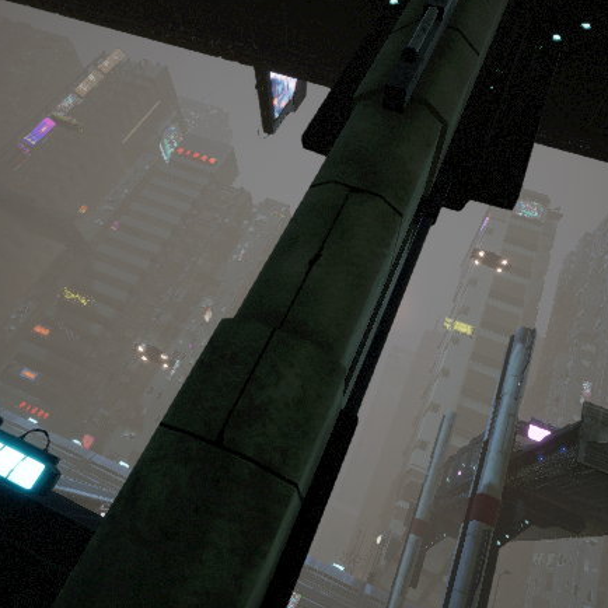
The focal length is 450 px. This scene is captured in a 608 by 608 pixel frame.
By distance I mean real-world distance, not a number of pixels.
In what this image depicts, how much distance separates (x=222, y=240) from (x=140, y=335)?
69.6 feet

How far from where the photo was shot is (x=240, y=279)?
70569 millimetres

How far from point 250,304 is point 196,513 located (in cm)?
111

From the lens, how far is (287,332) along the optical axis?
2.39 metres

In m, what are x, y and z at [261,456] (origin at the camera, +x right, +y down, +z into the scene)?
(-0.19, 0.70, 2.04)

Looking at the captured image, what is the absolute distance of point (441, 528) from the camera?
97.8ft

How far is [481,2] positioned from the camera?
12.6 feet

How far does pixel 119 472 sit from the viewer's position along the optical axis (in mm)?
45224

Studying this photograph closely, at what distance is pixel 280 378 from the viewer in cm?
220

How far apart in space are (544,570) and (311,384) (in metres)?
72.0

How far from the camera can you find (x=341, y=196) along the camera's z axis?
9.34 ft

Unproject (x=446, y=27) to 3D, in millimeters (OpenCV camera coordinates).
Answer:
(1138, -2199, 3599)

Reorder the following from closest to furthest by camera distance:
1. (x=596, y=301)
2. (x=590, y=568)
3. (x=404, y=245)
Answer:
1. (x=404, y=245)
2. (x=590, y=568)
3. (x=596, y=301)

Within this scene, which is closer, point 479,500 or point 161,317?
point 479,500

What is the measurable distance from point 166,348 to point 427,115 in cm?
6585

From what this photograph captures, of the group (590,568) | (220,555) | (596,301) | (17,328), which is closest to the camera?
(220,555)

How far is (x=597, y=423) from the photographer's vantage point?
12.9 metres

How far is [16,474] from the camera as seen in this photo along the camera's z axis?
15.3 feet

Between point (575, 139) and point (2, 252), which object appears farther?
point (2, 252)

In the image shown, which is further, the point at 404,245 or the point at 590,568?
the point at 590,568

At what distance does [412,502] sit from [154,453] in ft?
143

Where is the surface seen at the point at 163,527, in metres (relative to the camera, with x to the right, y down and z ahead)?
(-0.59, 0.95, 1.90)

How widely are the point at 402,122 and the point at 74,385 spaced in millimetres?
66715
